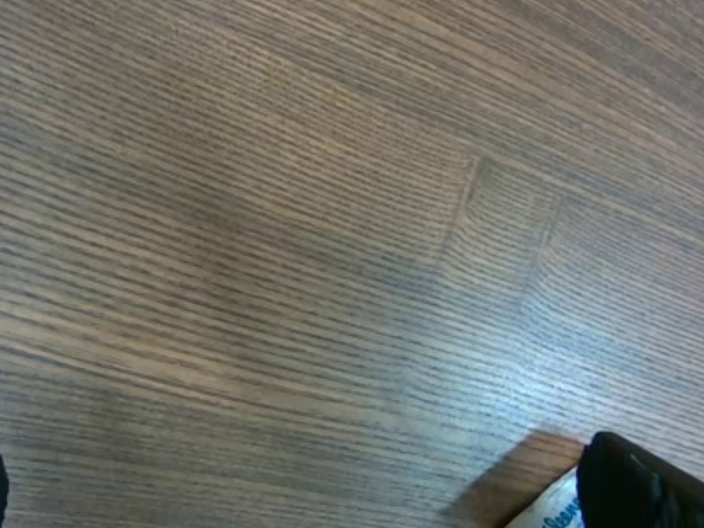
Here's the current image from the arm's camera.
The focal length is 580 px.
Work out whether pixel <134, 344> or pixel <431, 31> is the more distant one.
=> pixel <431, 31>
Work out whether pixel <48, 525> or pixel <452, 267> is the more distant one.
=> pixel <452, 267>
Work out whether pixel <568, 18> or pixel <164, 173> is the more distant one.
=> pixel <568, 18>
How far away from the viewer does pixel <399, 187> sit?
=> 18.0 centimeters
